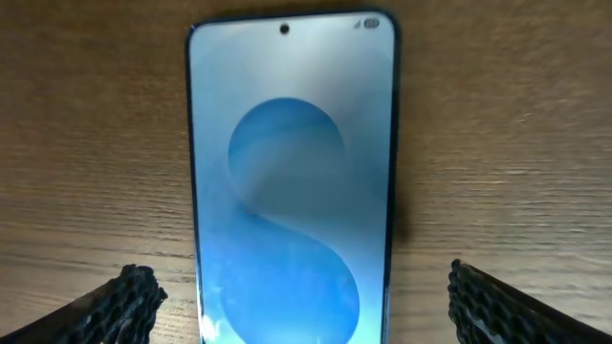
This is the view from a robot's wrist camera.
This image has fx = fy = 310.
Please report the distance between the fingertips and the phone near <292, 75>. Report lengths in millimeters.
Approximately 69 millimeters.
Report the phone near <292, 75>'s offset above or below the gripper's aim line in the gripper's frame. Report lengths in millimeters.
Up: 55 millimeters.
